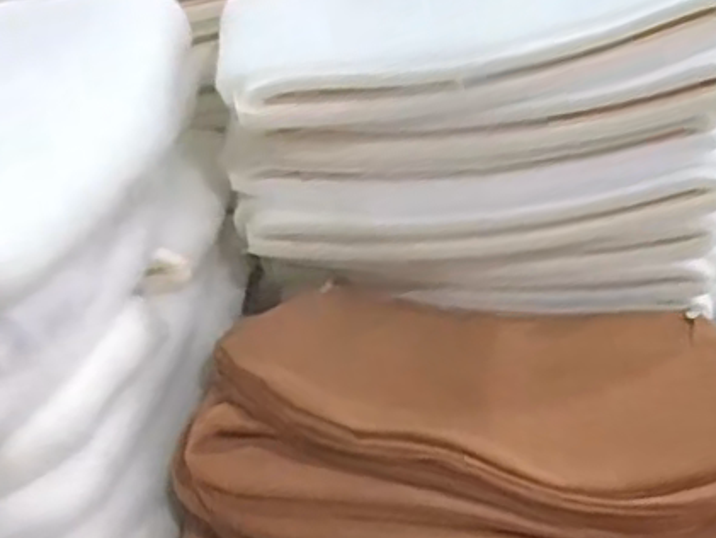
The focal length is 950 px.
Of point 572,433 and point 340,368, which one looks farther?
point 340,368

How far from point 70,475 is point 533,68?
0.507m

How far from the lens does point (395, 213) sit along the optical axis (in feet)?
2.970

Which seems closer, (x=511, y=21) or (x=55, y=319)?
(x=55, y=319)

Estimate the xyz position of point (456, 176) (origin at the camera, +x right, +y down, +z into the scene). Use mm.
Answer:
(93, -87, 883)

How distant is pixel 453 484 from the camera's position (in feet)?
2.359

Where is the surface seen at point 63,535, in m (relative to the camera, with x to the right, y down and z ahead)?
(-0.224, 0.203, 0.744)

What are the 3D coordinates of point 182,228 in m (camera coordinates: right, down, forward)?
(-0.166, -0.038, 0.911)

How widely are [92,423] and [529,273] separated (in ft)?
1.385

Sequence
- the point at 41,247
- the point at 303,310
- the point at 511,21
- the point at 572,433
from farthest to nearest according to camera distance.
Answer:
the point at 303,310 > the point at 511,21 > the point at 572,433 > the point at 41,247

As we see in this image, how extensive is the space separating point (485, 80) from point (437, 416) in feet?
0.964

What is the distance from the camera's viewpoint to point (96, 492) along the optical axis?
0.751m

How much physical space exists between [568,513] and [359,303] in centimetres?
34.3

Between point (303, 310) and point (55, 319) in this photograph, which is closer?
point (55, 319)

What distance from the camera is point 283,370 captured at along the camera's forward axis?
0.886 m

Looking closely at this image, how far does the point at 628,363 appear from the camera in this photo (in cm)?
81.3

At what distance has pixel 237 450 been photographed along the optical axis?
2.418ft

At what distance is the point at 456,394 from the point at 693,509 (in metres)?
0.226

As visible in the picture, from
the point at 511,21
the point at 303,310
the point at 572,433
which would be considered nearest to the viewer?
the point at 572,433

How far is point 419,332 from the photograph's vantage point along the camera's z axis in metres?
0.942

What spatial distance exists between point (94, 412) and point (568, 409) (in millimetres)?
379

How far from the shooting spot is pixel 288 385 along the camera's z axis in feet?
2.839

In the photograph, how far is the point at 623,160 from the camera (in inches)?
33.54
